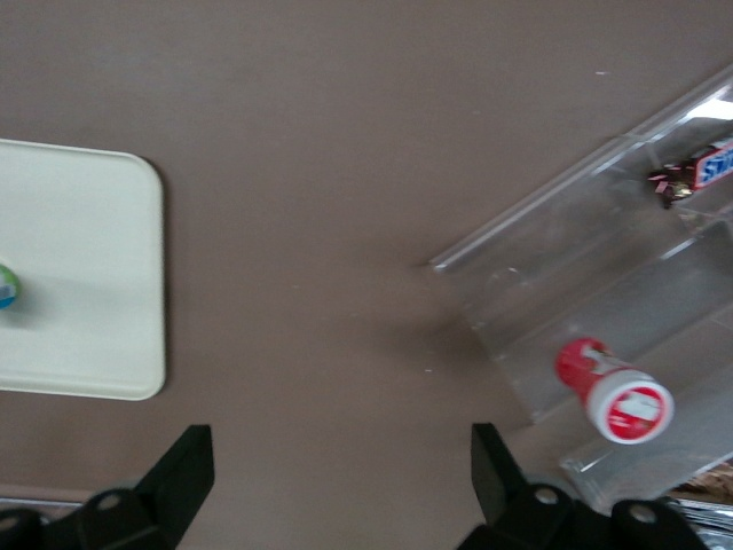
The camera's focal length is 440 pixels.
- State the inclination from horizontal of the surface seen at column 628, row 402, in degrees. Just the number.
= 1
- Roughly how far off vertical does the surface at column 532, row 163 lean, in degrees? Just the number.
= 90
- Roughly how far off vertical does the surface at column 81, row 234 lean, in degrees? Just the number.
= 90
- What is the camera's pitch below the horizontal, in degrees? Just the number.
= 74
